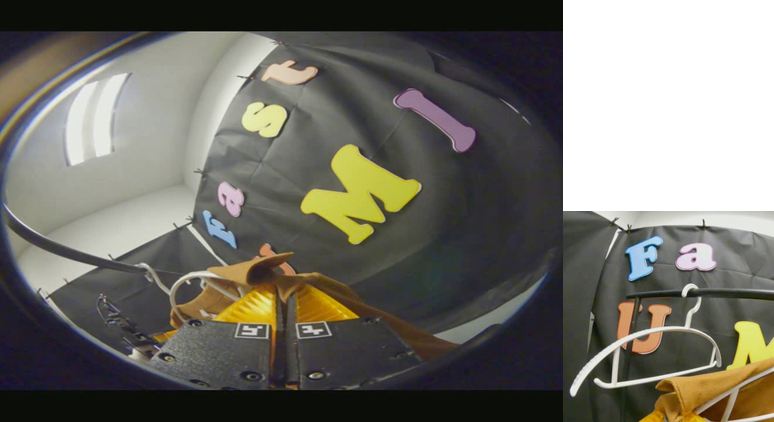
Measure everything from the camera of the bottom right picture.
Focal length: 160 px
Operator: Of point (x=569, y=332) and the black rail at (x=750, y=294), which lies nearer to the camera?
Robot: The black rail at (x=750, y=294)
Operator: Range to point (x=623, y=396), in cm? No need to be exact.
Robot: 37 centimetres
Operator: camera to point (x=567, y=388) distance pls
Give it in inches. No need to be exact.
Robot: 25 inches
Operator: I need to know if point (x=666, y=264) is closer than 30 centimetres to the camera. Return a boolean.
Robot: False
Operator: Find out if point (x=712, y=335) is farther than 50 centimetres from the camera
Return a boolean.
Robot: True
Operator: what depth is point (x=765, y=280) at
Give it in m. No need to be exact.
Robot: 0.64 metres
